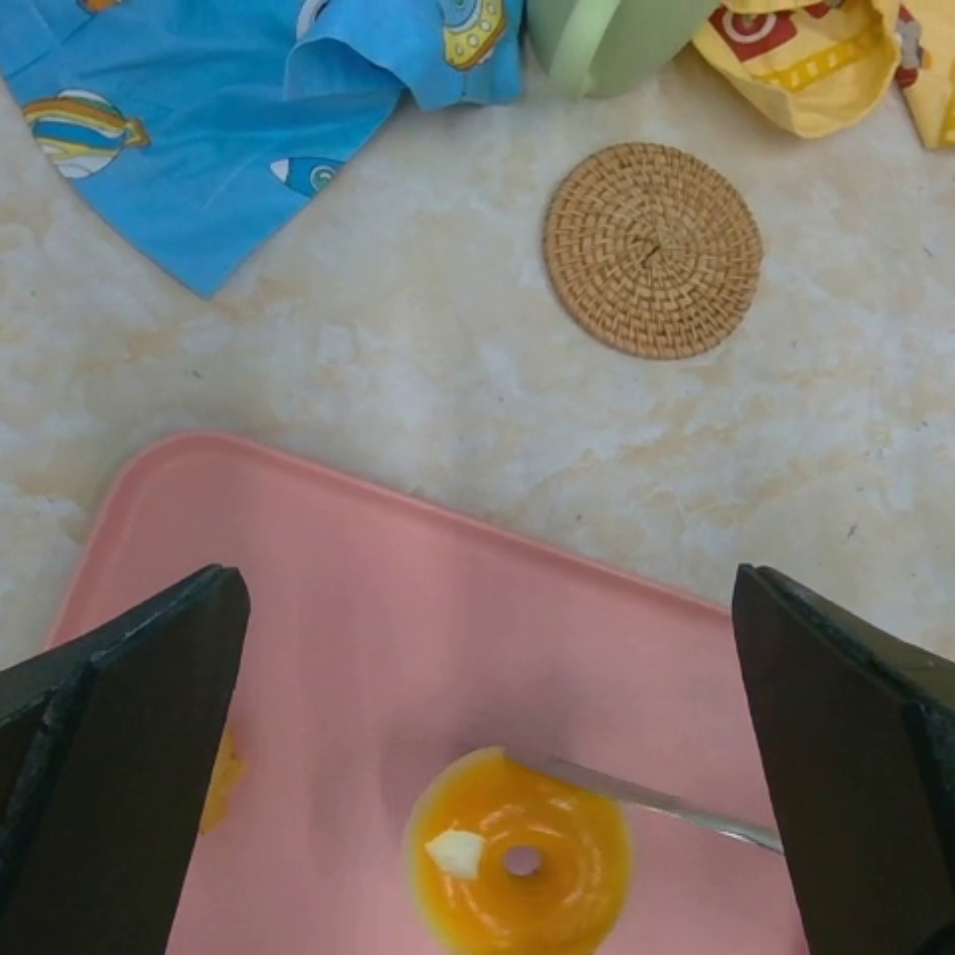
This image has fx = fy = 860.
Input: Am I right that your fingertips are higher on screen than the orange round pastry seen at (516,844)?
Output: yes
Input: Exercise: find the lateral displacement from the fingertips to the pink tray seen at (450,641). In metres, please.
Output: 0.013 to the left
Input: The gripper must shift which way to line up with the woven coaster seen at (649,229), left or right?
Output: right
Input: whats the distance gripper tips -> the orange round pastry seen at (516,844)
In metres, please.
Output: 0.138
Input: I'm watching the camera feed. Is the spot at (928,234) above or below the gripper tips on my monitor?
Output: above
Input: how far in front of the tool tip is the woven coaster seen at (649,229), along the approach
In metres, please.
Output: 0.240
